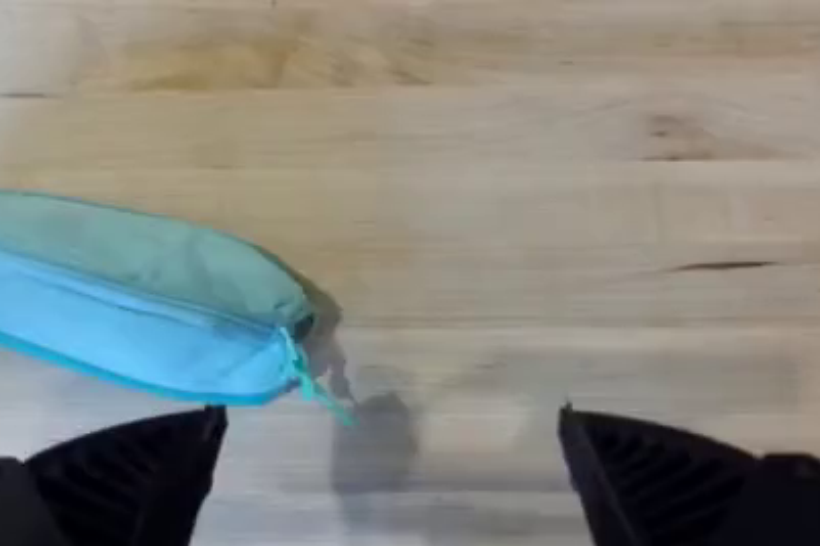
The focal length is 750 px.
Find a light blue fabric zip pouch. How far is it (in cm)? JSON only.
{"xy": [123, 293], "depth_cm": 32.4}
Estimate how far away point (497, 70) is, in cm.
41.8
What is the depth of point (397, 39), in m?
0.422
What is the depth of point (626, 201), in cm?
40.9
